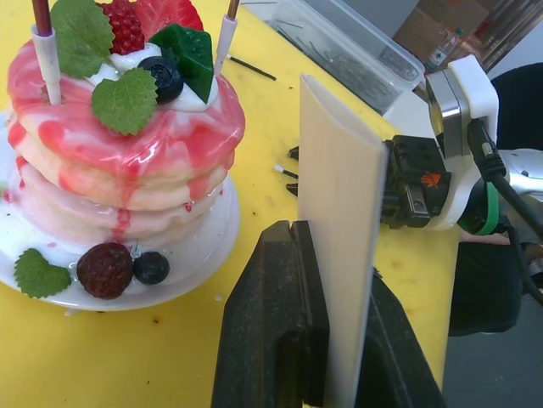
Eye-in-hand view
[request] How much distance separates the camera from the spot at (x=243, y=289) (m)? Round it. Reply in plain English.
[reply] The spot at (x=243, y=289) is at a depth of 0.07 meters.
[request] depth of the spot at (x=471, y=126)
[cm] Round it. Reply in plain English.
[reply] The spot at (x=471, y=126) lies at roughly 16 centimeters from the camera.
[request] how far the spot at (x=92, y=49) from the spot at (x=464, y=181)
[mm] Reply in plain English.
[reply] In the real scene, the spot at (x=92, y=49) and the spot at (x=464, y=181) are separated by 203 millimeters, point to point.
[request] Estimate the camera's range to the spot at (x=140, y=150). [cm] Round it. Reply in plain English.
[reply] Measured from the camera, the spot at (x=140, y=150) is 9 centimeters away.
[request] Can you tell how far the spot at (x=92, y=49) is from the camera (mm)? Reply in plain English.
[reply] Looking through the camera, the spot at (x=92, y=49) is about 92 millimeters away.
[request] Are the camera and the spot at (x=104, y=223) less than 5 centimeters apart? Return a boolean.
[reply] False
